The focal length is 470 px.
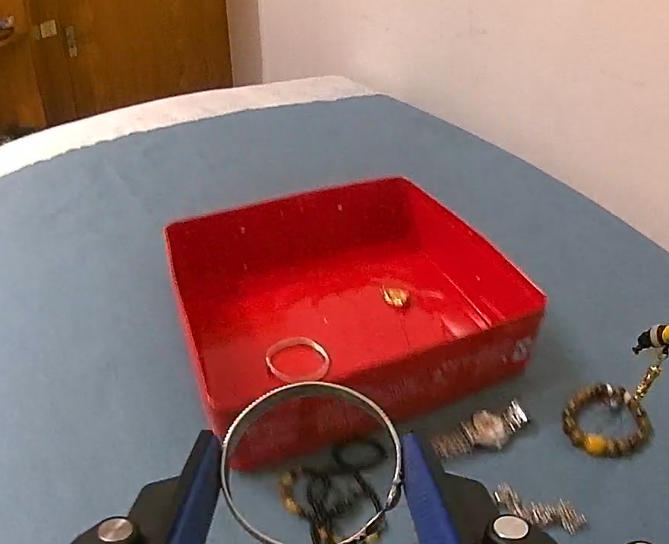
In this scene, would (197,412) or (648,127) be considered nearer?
(197,412)

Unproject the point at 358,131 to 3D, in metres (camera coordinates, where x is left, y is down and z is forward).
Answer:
(-0.045, -0.254, 0.815)

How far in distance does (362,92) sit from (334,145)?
42.4cm

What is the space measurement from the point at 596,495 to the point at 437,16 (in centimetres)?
95.3

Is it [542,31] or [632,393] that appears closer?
[632,393]

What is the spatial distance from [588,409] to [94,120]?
113.7cm

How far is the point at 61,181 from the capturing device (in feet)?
2.212

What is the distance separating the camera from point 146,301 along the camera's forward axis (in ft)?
1.345

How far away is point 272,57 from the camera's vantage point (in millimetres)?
1865

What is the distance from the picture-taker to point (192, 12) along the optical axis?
219.5 centimetres

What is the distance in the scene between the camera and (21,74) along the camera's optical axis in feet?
5.536

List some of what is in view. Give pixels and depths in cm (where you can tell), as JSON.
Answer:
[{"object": "thin silver metal bangle", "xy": [311, 467]}, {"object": "blue cloth-covered table", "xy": [45, 334], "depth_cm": 37.1}, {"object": "open red rectangular tin box", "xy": [357, 289], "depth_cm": 42.7}, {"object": "smaller silver ring-shaped band", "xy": [298, 358]}, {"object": "watch", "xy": [482, 429], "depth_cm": 28.8}]

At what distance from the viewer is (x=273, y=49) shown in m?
1.815

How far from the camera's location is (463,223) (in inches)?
15.64

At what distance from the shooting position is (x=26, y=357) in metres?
0.345

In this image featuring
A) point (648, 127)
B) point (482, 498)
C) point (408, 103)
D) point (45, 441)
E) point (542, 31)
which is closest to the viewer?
point (482, 498)

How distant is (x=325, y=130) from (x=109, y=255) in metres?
0.475

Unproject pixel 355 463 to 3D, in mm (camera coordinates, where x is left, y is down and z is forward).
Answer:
(-14, 121, 277)
